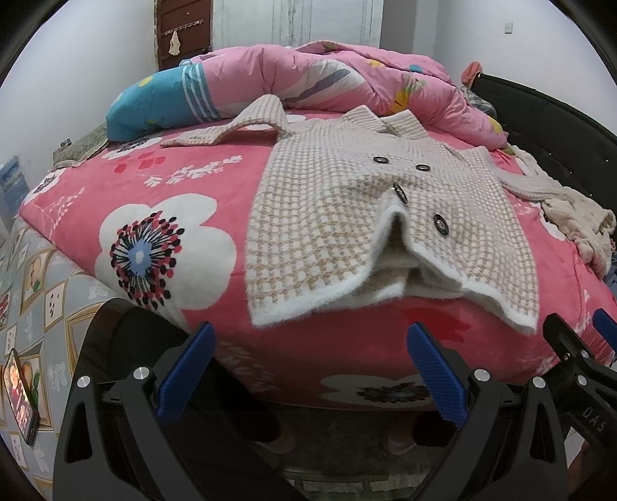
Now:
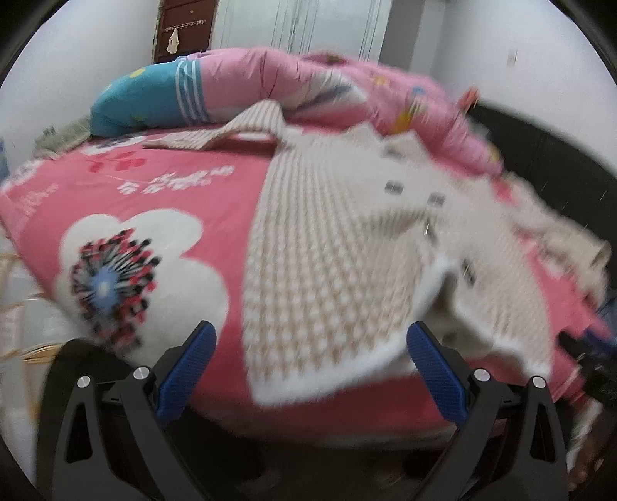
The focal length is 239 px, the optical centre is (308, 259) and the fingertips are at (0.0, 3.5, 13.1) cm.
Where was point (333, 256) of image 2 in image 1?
[315, 214]
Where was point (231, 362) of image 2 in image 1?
[237, 296]
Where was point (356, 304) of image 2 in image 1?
[330, 247]
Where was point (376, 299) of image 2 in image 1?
[349, 244]
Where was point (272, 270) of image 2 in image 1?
[268, 228]
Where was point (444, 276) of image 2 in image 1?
[394, 215]
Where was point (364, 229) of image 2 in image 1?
[343, 192]
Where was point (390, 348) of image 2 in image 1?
[356, 278]
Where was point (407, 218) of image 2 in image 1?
[386, 182]
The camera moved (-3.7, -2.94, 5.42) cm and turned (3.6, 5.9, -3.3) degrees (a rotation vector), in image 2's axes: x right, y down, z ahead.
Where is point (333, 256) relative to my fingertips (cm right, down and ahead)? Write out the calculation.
Match in image 1: (315, 214)
Lens distortion: small
Without the rotation = (315, 214) rotated by (-3.6, -5.9, 3.3) degrees = (293, 229)
Parallax in x = 293 − 333 = -40 px
Pixels from centre = 293 − 308 = -15 px
Depth = (focal length × move right − pixels from centre × move ahead) ÷ parallax = (239 × (-3.7) − (-15) × 5.42) ÷ (-40) = (-884.3 − (-81.3)) ÷ (-40) = -803 ÷ (-40) = 20.1 cm
Right of the camera = (x − centre x) × depth ÷ focal length = (333 − 308) × 20.1 ÷ 239 = 2.1 cm
Down from the camera = (y − centre y) × depth ÷ focal length = (256 − 259) × 20.1 ÷ 239 = -0.3 cm
From the fingertips = (right, down, depth) − fingertips = (2.1, -0.3, 20.1) − (0.0, 3.5, 13.1) = (2.1, -3.8, 7.0) cm
Between the fingers? no
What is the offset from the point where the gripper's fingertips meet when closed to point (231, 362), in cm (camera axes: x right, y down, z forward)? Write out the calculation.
Match in image 1: (237, 296)
Lens distortion: too large to triangulate
Depth ≈ 15.9 cm
Right of the camera ≈ -5.7 cm
Down from the camera ≈ 7.6 cm
From the fingertips = (right, down, depth) − fingertips = (-5.7, 7.6, 15.9) − (0.0, 3.5, 13.1) = (-5.7, 4.1, 2.8) cm
Between the fingers? no
